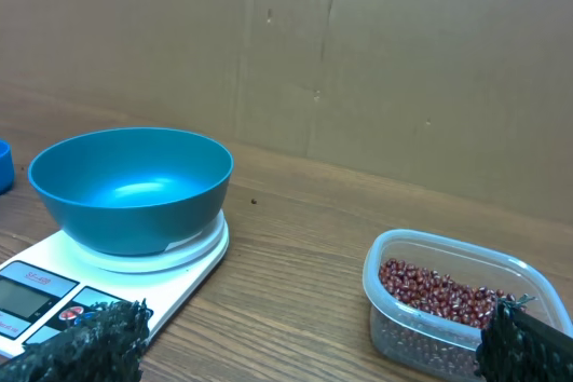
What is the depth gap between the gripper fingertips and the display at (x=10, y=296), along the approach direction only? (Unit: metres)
Around 0.141 m to go.
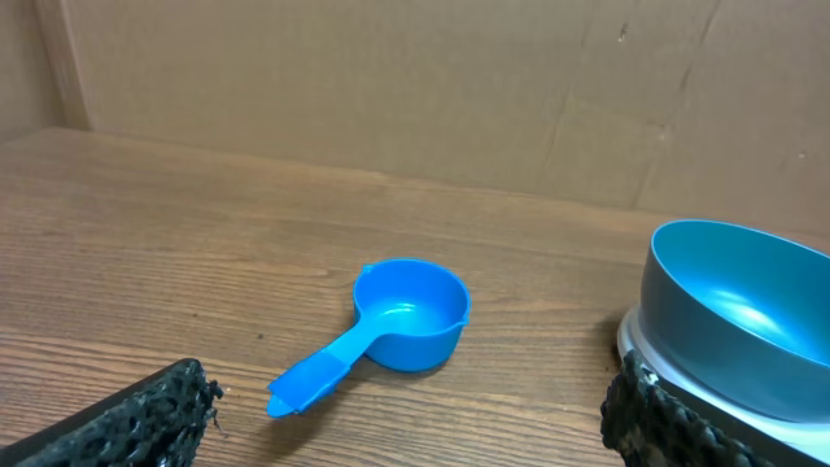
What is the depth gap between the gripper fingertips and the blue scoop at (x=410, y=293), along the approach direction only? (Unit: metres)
Around 0.222 m to go.
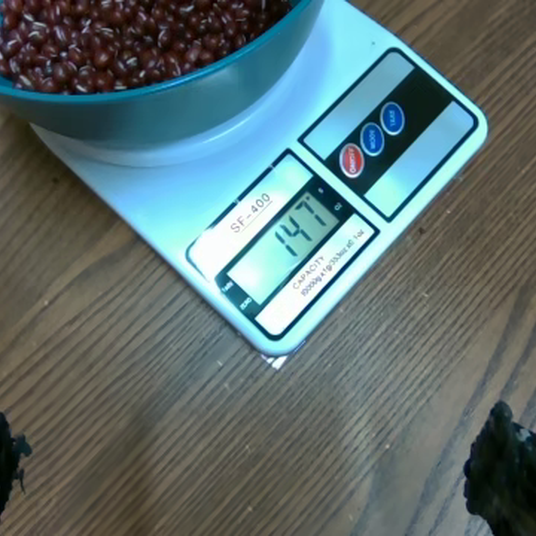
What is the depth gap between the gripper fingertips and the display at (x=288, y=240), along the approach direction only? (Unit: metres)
Around 0.125 m to go.
